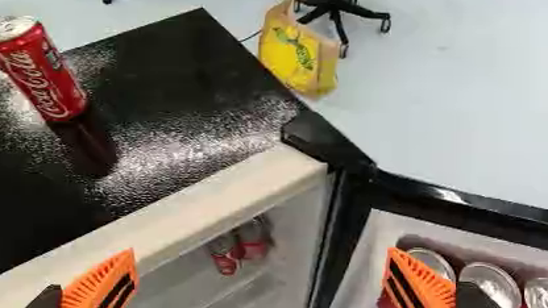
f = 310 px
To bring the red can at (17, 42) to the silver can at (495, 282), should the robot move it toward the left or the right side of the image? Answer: right
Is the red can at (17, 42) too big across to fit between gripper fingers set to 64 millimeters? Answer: Nope
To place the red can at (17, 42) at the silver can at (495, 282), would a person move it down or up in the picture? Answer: down
